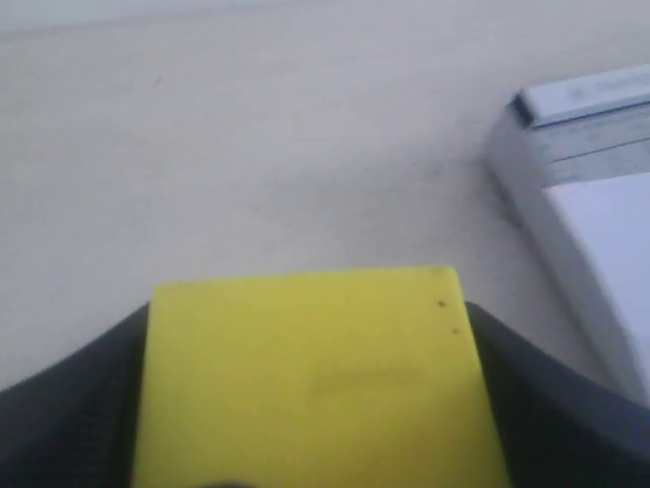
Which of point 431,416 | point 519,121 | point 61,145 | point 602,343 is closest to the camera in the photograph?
point 431,416

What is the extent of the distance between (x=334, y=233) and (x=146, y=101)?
134 millimetres

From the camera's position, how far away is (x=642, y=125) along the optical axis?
241 mm

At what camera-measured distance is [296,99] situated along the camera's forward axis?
0.963ft

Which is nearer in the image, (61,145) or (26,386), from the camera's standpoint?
(26,386)

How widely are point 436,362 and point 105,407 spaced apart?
6.2 centimetres

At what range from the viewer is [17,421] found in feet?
0.207

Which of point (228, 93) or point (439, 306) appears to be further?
point (228, 93)

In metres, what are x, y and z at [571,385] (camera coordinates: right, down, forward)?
(0.039, 0.026, 0.080)

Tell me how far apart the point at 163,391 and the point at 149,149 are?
0.640 ft

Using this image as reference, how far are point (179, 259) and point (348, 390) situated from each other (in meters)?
0.154

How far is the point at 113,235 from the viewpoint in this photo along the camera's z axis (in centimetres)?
23.9

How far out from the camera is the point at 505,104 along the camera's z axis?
30.1 centimetres

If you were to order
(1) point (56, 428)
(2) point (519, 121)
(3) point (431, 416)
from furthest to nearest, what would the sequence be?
(2) point (519, 121) > (3) point (431, 416) > (1) point (56, 428)

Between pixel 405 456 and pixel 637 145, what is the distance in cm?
20.7

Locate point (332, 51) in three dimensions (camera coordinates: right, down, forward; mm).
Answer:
(6, -107, 318)

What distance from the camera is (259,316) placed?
0.350 ft

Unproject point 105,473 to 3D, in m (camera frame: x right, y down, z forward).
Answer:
(-0.034, 0.039, 0.078)

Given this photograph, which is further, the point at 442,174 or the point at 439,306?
the point at 442,174

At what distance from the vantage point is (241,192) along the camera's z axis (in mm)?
256

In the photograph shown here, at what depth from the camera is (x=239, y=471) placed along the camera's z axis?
0.300ft

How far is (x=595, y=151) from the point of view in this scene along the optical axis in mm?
231

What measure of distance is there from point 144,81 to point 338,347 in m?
0.242
